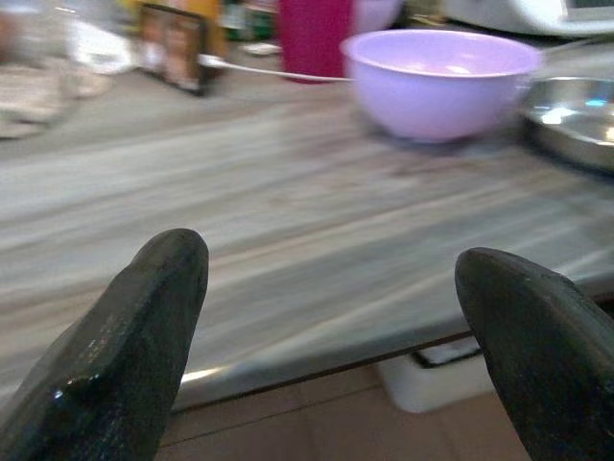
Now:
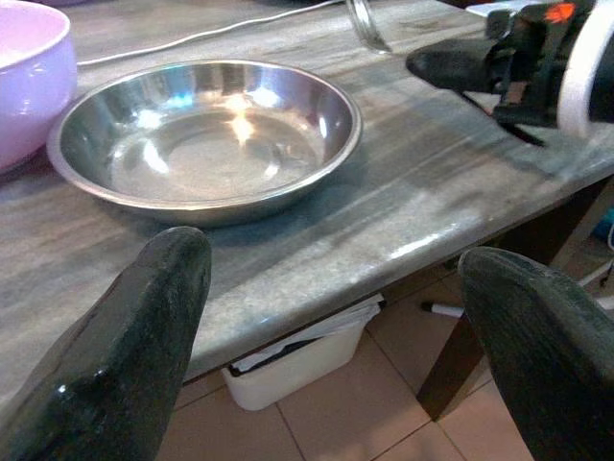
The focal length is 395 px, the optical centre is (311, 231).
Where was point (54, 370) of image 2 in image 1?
on the gripper
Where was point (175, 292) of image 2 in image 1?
on the gripper
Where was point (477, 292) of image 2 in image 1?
on the gripper
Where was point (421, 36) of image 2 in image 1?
out of view
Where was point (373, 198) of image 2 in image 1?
out of view
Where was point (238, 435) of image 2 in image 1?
[396, 433]
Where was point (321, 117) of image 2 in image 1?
out of view
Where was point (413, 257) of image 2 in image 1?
out of view
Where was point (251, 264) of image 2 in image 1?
out of view
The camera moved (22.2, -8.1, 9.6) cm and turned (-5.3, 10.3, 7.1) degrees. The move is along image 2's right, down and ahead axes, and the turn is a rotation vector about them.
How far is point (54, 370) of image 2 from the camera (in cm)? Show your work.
In image 1: it moves with the camera, so can't triangulate
Depth ≈ 5.5 cm
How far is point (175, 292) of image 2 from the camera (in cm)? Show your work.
In image 1: it moves with the camera, so can't triangulate
Depth ≈ 7.5 cm
